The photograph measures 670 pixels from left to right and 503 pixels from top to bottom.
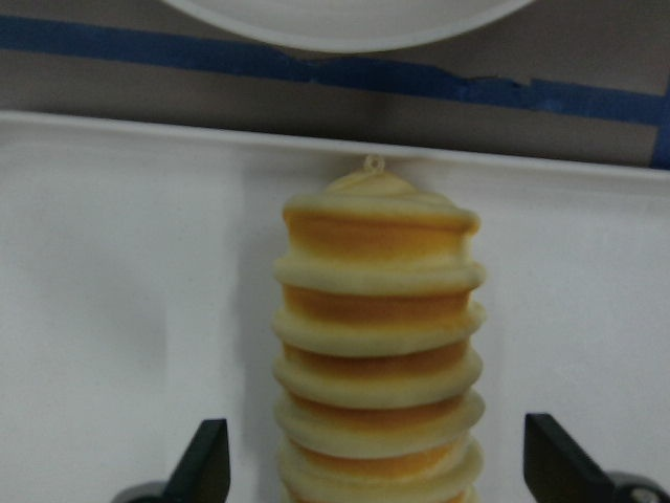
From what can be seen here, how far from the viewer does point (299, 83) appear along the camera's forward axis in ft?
0.514

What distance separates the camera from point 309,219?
134 mm

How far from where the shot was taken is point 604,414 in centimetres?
18.7

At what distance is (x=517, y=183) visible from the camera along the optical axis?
0.540 ft

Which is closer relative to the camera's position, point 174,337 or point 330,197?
point 330,197

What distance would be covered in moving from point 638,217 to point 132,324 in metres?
0.181

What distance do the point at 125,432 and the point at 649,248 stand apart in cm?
20.2

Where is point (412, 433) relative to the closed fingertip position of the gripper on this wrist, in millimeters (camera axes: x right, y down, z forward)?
(10, -6, -23)

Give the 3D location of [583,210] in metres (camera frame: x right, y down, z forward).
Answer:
(0.085, -0.014, 0.168)

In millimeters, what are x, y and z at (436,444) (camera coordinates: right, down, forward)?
(28, 55, 139)

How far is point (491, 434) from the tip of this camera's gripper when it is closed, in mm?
56

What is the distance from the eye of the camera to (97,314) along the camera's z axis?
170 mm

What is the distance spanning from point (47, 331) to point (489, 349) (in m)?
0.158

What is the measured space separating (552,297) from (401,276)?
0.078 meters

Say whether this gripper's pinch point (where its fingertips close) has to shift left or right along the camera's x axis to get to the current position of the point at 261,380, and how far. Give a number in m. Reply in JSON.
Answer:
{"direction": "left", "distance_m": 0.040}

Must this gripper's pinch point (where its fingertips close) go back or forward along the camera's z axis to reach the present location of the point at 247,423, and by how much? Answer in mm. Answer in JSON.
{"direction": "forward", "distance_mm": 22}

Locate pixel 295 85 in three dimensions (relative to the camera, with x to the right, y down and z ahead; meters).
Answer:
(-0.013, -0.053, 0.157)

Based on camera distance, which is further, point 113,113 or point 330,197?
point 113,113

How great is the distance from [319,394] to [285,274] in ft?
0.116

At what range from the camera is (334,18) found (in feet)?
0.466

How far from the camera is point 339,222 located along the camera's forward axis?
130 millimetres

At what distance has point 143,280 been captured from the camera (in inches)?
6.62

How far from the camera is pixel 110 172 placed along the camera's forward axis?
159mm

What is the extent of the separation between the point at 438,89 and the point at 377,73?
0.021 meters

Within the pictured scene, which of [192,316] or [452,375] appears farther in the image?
[192,316]
